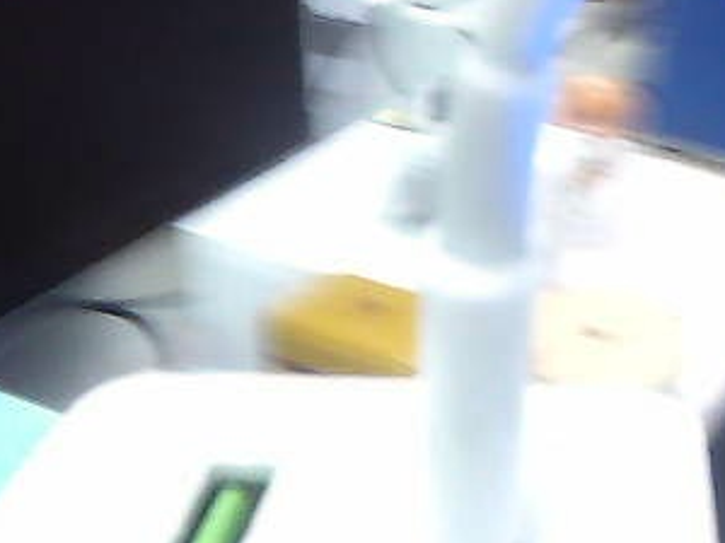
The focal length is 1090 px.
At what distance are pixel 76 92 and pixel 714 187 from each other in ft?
2.14

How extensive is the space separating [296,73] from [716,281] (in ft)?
1.36

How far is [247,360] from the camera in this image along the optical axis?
1.910 feet

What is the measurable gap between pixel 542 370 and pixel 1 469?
24.8 cm

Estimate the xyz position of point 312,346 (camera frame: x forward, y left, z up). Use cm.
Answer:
(47.9, 2.1, -3.2)

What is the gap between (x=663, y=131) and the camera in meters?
2.12

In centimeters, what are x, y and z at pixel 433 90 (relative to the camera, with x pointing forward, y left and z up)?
(69.5, -4.5, 11.4)

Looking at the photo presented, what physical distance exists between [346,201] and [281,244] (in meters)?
0.06

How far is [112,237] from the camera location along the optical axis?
414 millimetres

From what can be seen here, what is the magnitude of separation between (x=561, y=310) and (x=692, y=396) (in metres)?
0.12

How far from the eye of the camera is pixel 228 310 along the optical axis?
575mm

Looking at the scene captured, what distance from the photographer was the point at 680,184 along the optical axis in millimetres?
908

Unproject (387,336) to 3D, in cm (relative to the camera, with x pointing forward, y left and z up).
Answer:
(47.7, -1.1, -2.8)

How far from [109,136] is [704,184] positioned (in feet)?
2.08

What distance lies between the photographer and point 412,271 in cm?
54.8

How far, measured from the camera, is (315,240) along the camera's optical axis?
576 mm

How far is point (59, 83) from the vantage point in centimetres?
37.4

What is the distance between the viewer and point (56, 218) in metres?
0.39

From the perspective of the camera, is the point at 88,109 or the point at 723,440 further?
the point at 723,440
